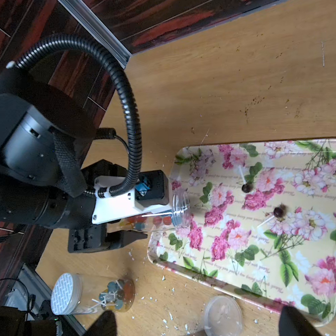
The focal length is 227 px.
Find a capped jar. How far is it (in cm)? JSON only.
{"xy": [90, 296], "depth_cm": 35.0}
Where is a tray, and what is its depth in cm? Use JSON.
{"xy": [268, 271], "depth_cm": 29.3}
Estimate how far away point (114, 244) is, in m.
0.272
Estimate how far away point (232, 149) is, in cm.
38.5
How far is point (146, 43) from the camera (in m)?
0.736
